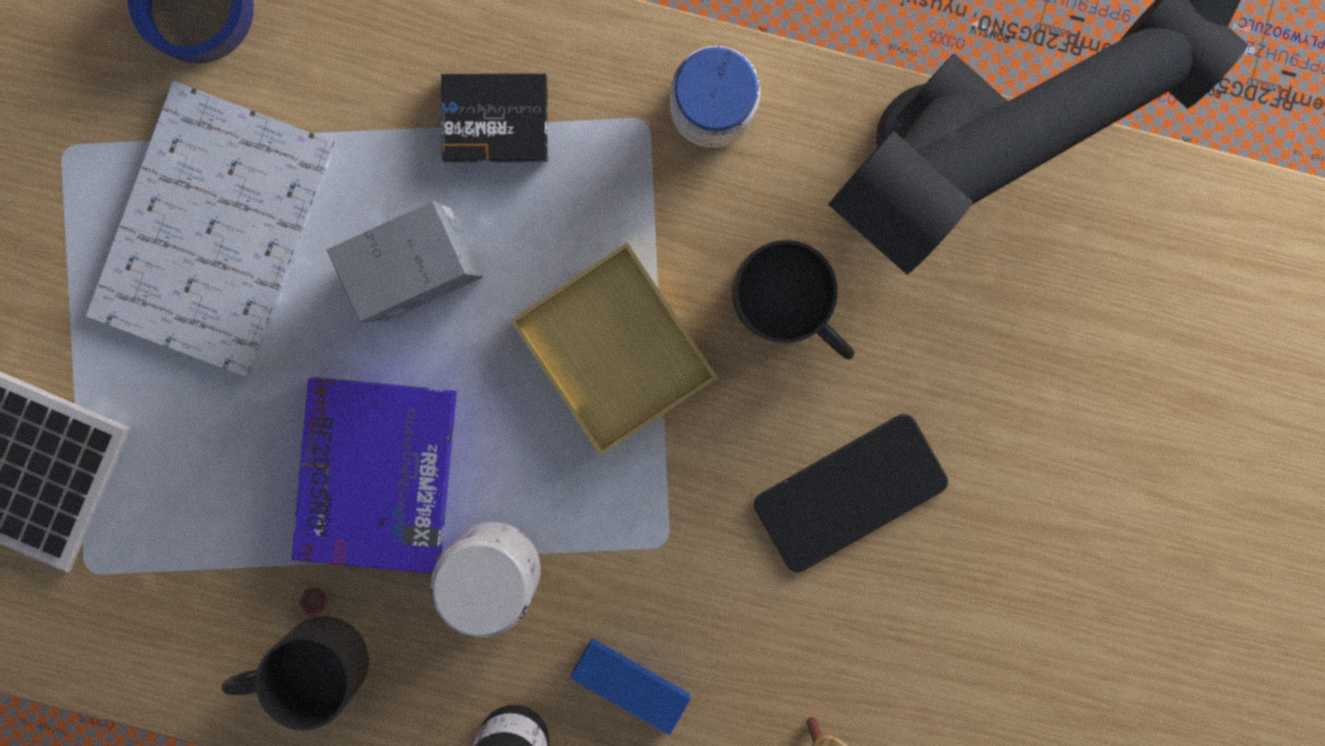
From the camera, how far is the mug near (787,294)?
1.79 m

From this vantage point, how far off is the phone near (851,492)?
1.79 m

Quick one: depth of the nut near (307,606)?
1.79 m

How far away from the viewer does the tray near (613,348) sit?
1.79 m

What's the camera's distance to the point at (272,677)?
1.75 m

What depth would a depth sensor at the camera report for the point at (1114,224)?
1.79 m

